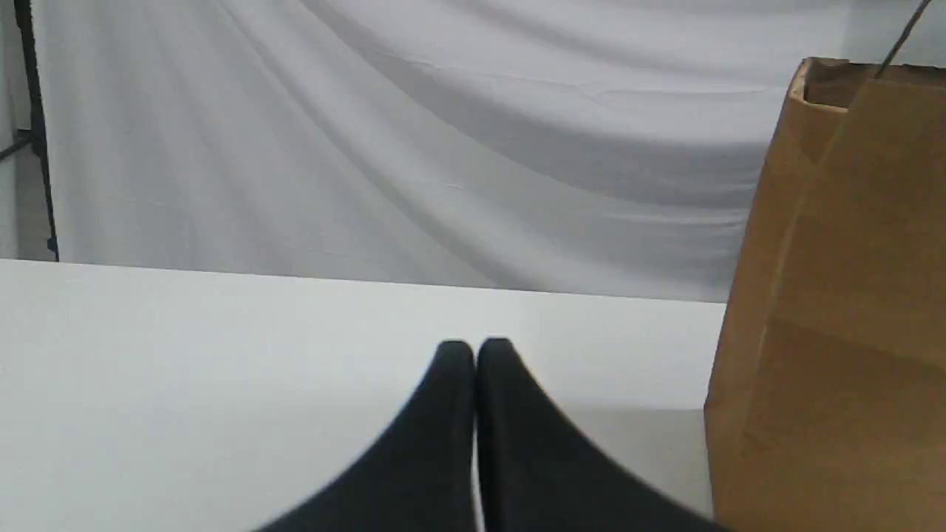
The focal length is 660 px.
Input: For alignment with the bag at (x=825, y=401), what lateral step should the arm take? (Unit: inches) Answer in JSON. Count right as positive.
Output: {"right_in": 7.2}
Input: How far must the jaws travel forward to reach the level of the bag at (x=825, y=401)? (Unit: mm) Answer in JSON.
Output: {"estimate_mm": 185}
